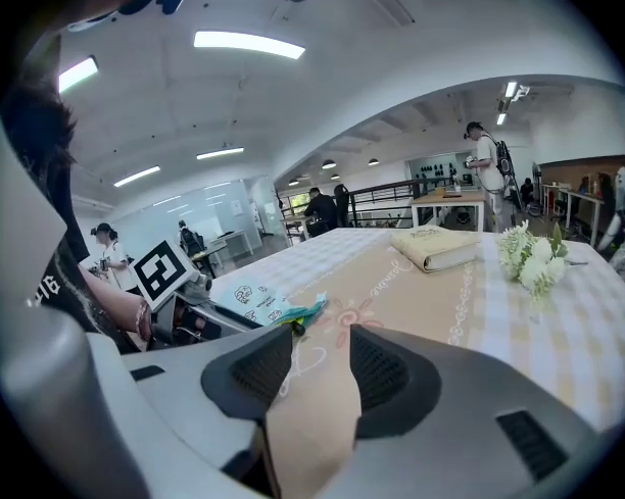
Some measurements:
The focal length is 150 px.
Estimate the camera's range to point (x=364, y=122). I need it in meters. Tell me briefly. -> Estimated at 2.2 metres.
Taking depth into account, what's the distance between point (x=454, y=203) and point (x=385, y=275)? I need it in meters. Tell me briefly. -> Approximately 1.6 metres.
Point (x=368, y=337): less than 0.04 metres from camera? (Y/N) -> N
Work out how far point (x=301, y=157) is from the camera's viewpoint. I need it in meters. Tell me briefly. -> Its depth is about 3.6 metres.
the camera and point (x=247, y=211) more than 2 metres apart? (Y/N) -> Y
